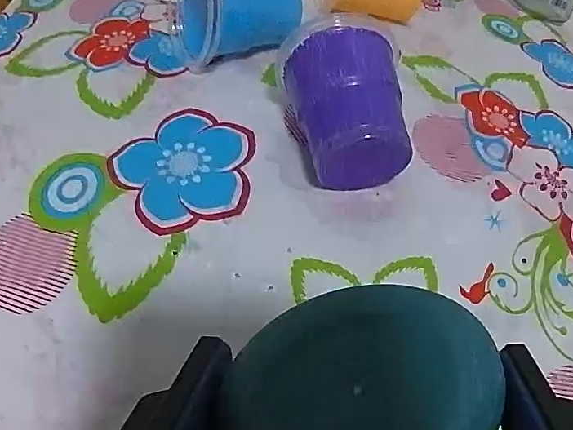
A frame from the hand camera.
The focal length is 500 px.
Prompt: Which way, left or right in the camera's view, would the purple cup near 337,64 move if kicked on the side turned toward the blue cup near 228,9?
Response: Right.

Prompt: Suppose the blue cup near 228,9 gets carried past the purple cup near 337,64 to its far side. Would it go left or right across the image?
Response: Right.

